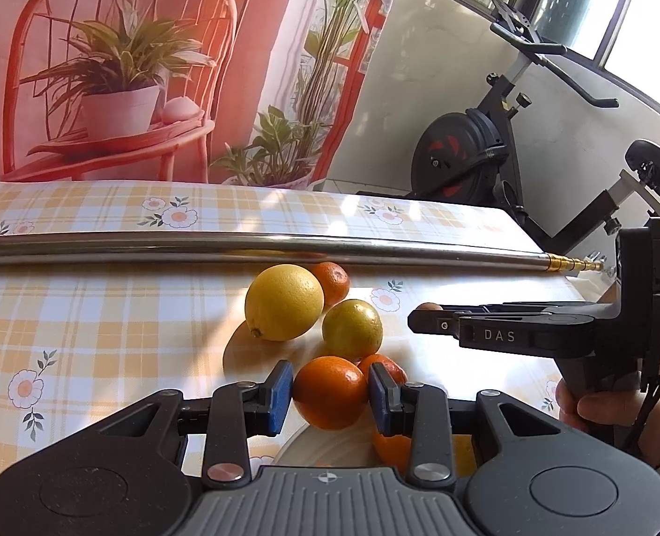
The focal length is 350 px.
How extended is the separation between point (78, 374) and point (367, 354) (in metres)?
0.210

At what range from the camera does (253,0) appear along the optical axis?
0.488 meters

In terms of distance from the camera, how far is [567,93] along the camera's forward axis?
100.3 cm

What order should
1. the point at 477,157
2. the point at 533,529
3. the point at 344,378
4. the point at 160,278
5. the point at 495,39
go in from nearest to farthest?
the point at 533,529
the point at 344,378
the point at 160,278
the point at 477,157
the point at 495,39

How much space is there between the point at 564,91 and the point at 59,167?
5.100 feet

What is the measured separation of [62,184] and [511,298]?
0.586 metres

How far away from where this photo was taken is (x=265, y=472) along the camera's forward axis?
2.29 inches

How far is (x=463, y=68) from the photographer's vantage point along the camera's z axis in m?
1.286

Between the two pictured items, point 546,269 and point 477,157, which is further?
point 477,157

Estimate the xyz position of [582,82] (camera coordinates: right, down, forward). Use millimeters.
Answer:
(938, -707, 913)

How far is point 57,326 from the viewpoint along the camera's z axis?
0.668 ft

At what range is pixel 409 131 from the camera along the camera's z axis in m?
1.468

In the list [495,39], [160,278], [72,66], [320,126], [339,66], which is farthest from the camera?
[495,39]

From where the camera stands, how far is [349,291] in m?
0.331

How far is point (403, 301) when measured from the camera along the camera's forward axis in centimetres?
34.3

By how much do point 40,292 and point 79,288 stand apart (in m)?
0.039

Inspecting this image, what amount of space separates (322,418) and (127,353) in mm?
165

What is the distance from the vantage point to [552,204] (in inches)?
44.56

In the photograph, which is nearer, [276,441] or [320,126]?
[276,441]

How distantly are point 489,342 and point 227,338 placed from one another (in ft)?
0.604

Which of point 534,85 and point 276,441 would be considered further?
point 534,85

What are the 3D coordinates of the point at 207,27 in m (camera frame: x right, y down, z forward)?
(-0.207, -0.413, 0.469)

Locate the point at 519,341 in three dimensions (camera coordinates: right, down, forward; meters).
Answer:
(0.114, 0.043, 0.185)
